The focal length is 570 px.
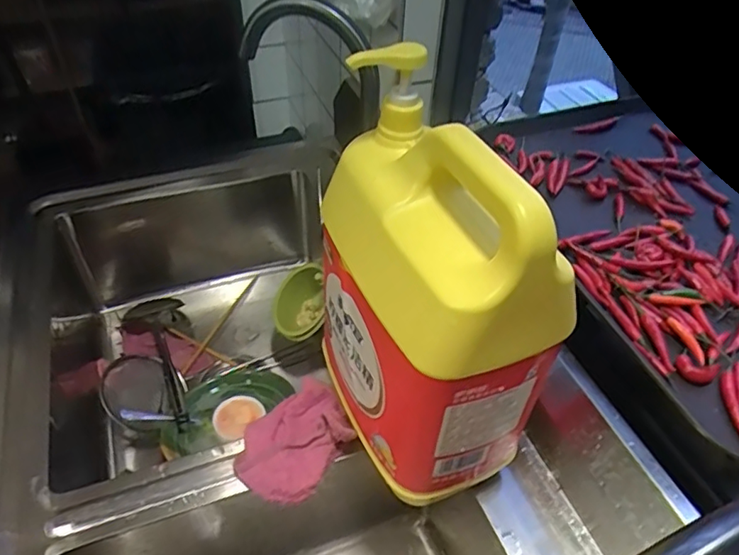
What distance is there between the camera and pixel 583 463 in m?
0.53

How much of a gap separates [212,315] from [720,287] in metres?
0.80

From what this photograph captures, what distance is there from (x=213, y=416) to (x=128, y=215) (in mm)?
387

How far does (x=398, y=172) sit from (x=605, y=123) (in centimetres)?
45.3

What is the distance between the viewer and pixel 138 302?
1.01m

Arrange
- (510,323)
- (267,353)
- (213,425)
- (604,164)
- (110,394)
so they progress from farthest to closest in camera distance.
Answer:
(267,353) > (110,394) > (213,425) > (604,164) > (510,323)

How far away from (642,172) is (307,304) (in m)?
0.51

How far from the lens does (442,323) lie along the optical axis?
39.0 centimetres

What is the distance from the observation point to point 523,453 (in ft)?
2.04

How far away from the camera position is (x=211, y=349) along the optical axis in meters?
0.97

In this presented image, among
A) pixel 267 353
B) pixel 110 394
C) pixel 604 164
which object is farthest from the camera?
pixel 267 353

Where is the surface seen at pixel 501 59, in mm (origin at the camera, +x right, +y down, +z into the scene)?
(253, -415, 1092)

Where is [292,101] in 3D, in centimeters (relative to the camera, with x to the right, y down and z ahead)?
(-17.4, -39.9, 129.4)

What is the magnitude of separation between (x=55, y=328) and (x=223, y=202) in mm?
374

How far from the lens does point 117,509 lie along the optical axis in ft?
1.85

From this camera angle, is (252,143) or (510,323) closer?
(510,323)

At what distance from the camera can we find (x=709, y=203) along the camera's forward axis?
660 millimetres

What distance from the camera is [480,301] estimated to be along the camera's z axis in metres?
0.37

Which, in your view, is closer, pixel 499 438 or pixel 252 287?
pixel 499 438

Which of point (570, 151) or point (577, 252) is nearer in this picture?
point (577, 252)

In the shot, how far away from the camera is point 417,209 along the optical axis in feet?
1.41

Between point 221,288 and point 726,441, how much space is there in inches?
32.60

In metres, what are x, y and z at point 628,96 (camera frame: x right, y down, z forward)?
(0.383, -0.266, 0.843)
